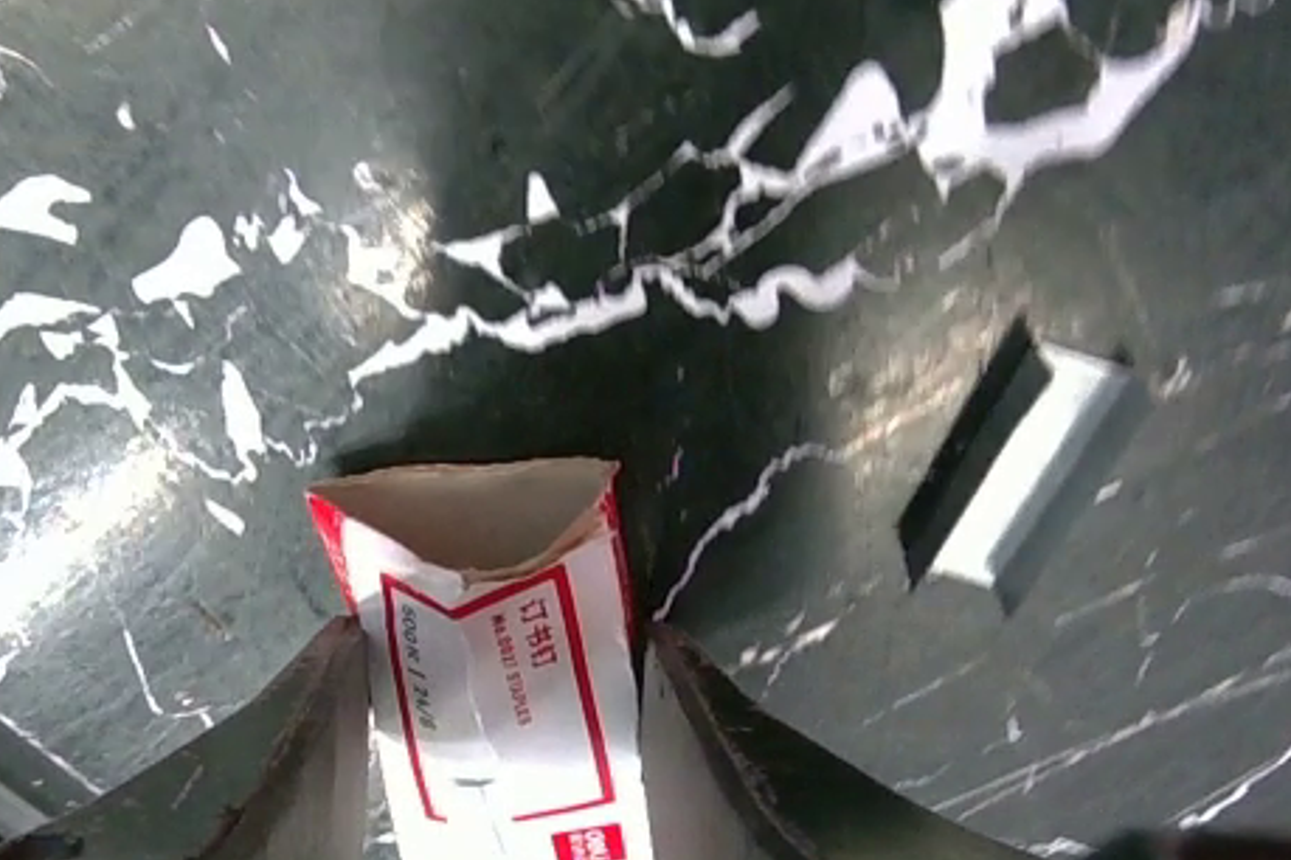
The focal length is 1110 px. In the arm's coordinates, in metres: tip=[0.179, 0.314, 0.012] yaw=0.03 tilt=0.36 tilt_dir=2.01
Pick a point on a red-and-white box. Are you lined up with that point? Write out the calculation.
Red-and-white box: at (479, 571)
Going straight down, the gripper lands at: (512, 649)
Error right in the image ≈ -0.001 m
Error up in the image ≈ 0.019 m
Image right, in the arm's axes = (cos(yaw), sin(yaw)) = (cos(0.03), sin(0.03)) = (1.000, 0.030)
Image up, in the arm's axes = (-sin(yaw), cos(yaw)) = (-0.030, 1.000)
Move = error right * image right + error up * image up = -0.001 * (1.000, 0.030) + 0.019 * (-0.030, 1.000) = (-0.002, 0.019) m
Target = tip + move = (0.179, 0.314) + (-0.002, 0.019) = (0.177, 0.333) m
Length of the move = sqrt((-0.002)^2 + 0.019^2) = 0.019 m
Lined up (within 0.02 m)? 0.019 < 0.02, so yes
